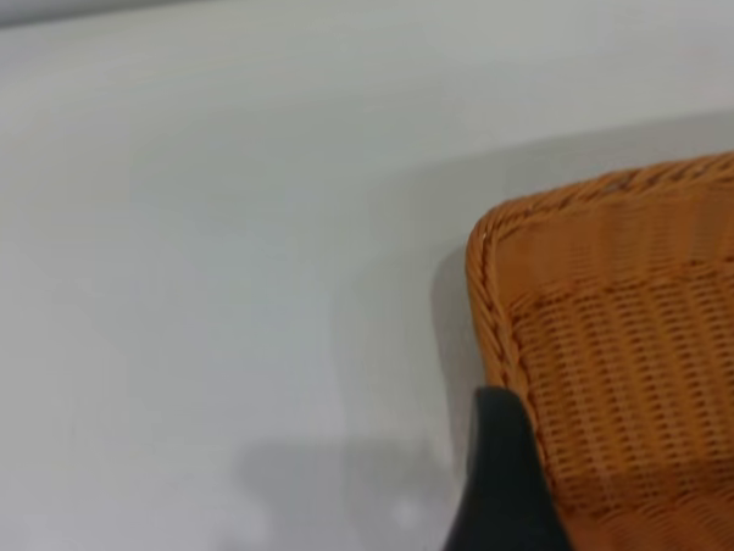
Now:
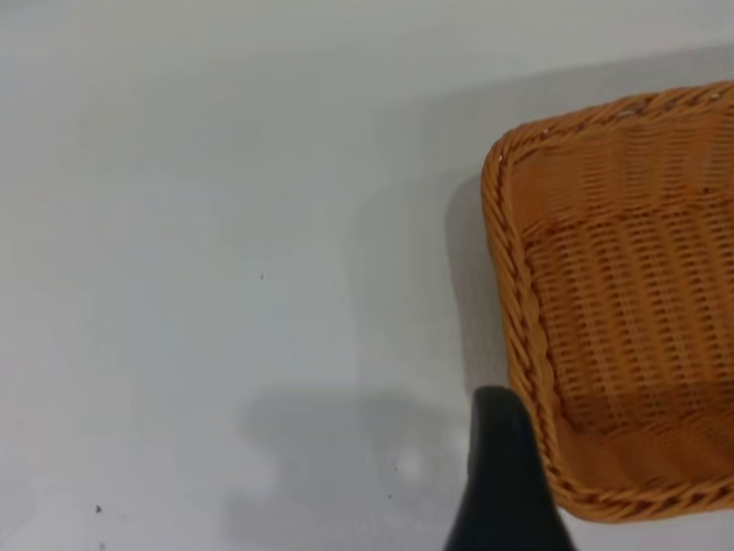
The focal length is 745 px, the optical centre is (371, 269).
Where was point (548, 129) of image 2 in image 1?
[532, 206]
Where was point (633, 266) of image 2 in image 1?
[621, 340]
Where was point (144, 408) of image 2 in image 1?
[117, 494]
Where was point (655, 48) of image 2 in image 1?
[637, 118]
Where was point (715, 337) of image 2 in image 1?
[706, 413]
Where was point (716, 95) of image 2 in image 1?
[700, 170]
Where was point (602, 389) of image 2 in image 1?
[594, 469]
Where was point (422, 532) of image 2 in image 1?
out of view
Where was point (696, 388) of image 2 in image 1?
[690, 467]
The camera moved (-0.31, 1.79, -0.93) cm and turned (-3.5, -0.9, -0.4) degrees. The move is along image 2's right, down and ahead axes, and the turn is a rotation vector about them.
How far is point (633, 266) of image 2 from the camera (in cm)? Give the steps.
In image 1: (621, 340)
Lens distortion: small
Without the rotation = (621, 340) rotated by (3.5, 0.9, 0.4) degrees = (633, 296)
Disparity in y = 296 − 266 = 30 px
Pixels from centre = 296 − 269 = 27 px
Depth = (focal length × move down − pixels from centre × move ahead) / disparity = (745 × 1.79 − 27 × (-0.93)) / 30 = (1333.55 − (-25.11)) / 30 = 1358.66 / 30 = 45.3 cm
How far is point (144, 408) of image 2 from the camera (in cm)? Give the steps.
In image 1: (117, 494)
Lens distortion: small
Without the rotation = (117, 494) rotated by (3.5, 0.9, 0.4) degrees = (133, 442)
Disparity in y = 442 − 408 = 34 px
Pixels from centre = 442 − 269 = 173 px
Depth = (focal length × move down − pixels from centre × move ahead) / disparity = (745 × 1.79 − 173 × (-0.93)) / 34 = (1333.55 − (-160.89)) / 34 = 1494.44 / 34 = 44.0 cm
